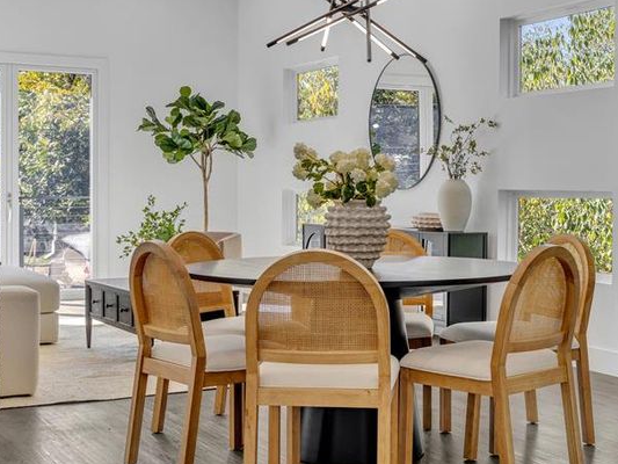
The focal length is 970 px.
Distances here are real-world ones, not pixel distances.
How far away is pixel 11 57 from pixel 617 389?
637 centimetres

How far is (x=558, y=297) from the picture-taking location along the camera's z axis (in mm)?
3268

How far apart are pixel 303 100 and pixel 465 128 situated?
2939mm

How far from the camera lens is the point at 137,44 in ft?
31.4

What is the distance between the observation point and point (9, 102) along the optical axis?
9048mm

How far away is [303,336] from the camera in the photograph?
119 inches

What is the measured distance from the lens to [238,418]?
3980mm

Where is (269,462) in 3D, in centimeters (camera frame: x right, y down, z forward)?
(-14, 81, 347)

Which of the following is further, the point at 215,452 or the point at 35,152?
the point at 35,152

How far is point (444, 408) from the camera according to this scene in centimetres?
417

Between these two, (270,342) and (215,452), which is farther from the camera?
(215,452)

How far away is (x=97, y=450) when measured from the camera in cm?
399

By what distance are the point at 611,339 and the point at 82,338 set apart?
3722 millimetres

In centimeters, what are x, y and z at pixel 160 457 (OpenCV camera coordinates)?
(-57, 87, 386)

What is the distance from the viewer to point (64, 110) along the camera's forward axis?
9.33 meters

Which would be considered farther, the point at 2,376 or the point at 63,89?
the point at 63,89

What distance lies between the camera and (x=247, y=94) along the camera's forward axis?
986cm

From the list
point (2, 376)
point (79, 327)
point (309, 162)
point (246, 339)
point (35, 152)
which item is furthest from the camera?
point (35, 152)

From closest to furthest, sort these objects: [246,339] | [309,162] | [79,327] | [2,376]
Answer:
[246,339], [309,162], [2,376], [79,327]

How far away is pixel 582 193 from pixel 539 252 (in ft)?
8.82

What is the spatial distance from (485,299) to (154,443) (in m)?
2.87

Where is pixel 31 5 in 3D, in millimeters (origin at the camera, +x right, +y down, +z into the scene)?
(-2564, -2104, 9089)

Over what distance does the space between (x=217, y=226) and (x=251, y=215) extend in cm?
44
